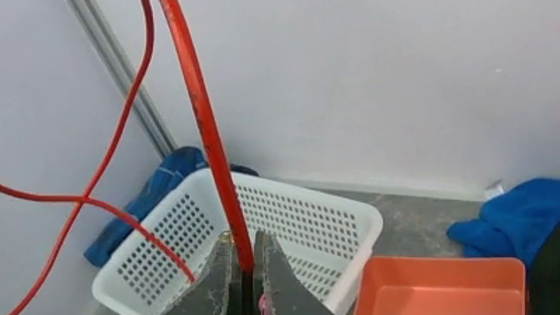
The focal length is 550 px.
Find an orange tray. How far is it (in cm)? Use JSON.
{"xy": [417, 301], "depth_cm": 67.8}
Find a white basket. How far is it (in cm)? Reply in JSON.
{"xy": [326, 234], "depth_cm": 75.5}
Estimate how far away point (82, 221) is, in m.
0.930
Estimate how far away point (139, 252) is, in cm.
80.9
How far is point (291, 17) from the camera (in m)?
0.735
